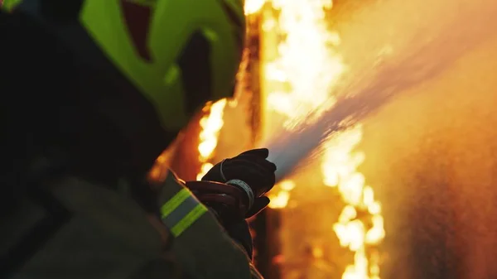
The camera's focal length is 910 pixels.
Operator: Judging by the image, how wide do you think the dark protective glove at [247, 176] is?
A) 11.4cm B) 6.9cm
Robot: A) 11.4cm
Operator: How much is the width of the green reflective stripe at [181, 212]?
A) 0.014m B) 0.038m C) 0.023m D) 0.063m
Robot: D) 0.063m
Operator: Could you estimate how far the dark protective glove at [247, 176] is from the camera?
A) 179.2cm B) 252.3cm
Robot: A) 179.2cm
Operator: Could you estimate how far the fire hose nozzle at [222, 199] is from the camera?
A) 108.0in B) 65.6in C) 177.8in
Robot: B) 65.6in
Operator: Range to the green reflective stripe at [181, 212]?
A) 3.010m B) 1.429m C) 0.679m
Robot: B) 1.429m
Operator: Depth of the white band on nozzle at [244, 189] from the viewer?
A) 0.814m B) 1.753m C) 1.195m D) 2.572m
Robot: B) 1.753m
